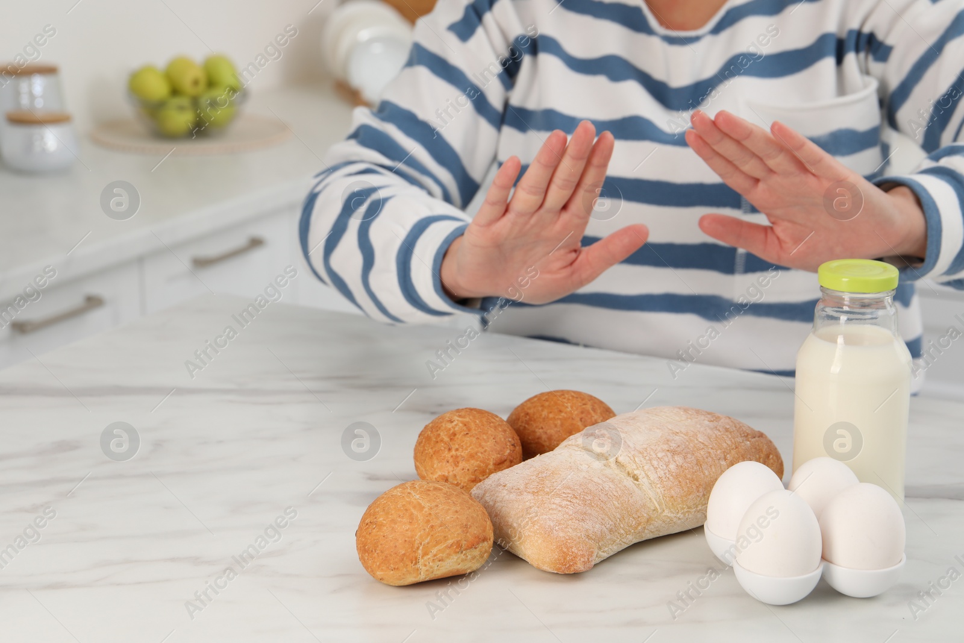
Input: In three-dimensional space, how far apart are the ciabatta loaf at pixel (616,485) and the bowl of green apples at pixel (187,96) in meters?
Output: 1.54
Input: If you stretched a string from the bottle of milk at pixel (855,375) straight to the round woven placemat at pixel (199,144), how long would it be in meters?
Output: 1.56
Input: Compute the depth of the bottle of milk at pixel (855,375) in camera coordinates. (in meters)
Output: 1.10
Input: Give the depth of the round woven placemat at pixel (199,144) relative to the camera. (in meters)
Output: 2.42
